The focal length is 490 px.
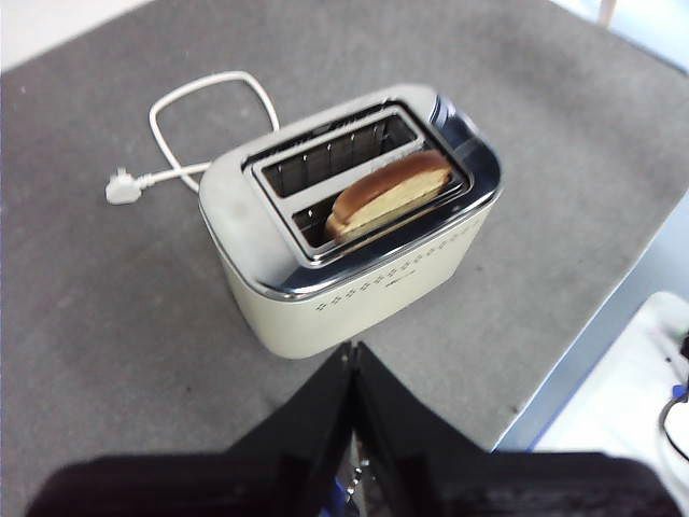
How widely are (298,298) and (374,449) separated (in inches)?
10.65

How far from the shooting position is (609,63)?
775 mm

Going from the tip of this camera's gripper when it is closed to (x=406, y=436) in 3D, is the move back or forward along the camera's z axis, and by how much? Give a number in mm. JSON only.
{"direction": "back", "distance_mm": 41}

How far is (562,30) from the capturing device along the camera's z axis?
2.638 ft

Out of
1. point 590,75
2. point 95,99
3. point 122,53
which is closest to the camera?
point 95,99

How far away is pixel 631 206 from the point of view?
0.645 m

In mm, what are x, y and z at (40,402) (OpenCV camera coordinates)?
(-301, 138, 473)

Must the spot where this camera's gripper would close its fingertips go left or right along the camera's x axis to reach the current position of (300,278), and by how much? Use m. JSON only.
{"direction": "left", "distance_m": 0.039}

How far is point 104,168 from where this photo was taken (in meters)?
0.602

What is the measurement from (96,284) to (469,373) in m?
0.414

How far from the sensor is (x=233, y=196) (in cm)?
38.5

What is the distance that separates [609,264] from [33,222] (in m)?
0.681

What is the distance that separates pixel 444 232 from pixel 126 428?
0.350 metres

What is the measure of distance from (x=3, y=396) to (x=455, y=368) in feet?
1.478

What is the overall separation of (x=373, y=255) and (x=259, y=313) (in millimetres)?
109

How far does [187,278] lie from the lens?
21.43 inches

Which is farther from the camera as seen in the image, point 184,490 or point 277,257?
point 277,257

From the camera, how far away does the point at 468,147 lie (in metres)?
0.434

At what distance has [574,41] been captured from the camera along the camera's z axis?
31.20 inches

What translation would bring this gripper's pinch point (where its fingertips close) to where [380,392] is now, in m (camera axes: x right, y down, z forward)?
(0.005, -0.002, -0.024)

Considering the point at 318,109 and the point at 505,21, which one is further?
the point at 505,21

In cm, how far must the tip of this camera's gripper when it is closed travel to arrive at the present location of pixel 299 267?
24.4

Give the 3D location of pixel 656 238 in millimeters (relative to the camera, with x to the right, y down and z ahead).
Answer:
(389, -26, 630)

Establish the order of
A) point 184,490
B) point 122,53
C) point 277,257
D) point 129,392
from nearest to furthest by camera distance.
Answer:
point 184,490
point 277,257
point 129,392
point 122,53

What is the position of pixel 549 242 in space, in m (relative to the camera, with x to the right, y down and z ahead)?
(0.244, -0.020, 0.608)

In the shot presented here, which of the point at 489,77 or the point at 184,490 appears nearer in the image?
the point at 184,490

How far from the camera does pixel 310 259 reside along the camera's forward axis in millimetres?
366
